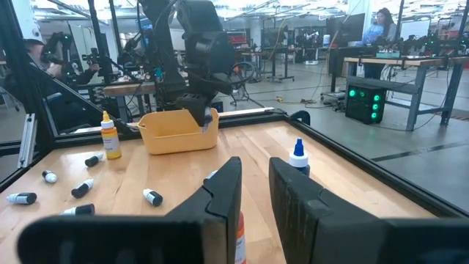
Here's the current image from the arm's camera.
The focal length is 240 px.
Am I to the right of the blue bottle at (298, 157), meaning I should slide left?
nope
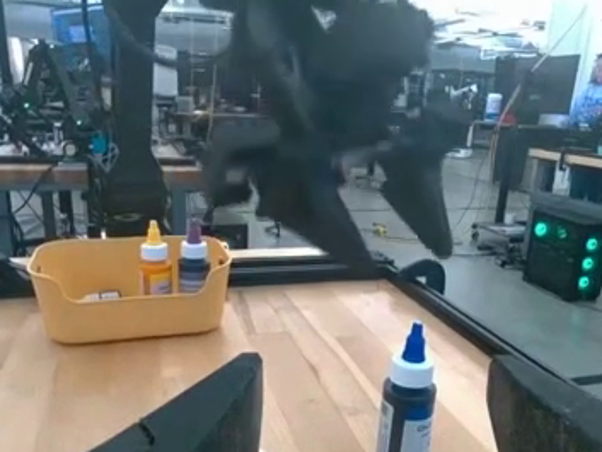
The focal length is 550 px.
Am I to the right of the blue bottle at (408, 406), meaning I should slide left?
nope
